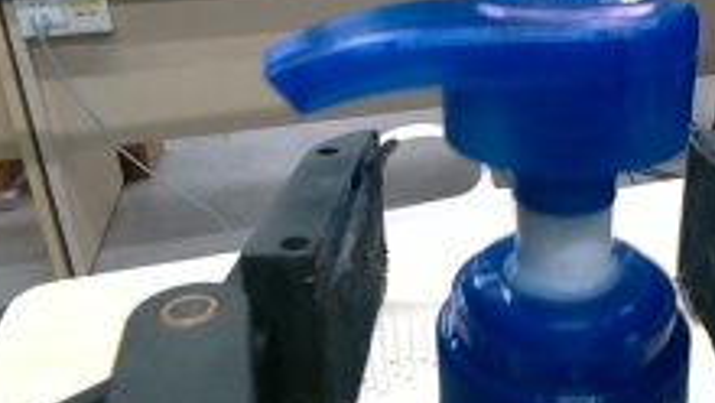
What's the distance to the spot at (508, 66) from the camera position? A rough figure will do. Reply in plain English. From the viewpoint of this photo, the spot at (508, 66) is 6 centimetres away.
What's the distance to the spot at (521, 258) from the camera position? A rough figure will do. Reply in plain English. From the viewpoint of this photo, the spot at (521, 258) is 8 centimetres away.
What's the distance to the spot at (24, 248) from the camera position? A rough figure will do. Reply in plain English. From the viewpoint of this photo, the spot at (24, 248) is 199 centimetres away.
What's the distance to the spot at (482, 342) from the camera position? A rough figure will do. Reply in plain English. From the viewpoint of this photo, the spot at (482, 342) is 9 centimetres away.
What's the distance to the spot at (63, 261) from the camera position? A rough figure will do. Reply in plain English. From the viewpoint of this photo, the spot at (63, 261) is 179 centimetres away.
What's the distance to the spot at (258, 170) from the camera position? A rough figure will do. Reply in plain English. From the viewpoint of this photo, the spot at (258, 170) is 233 centimetres away.
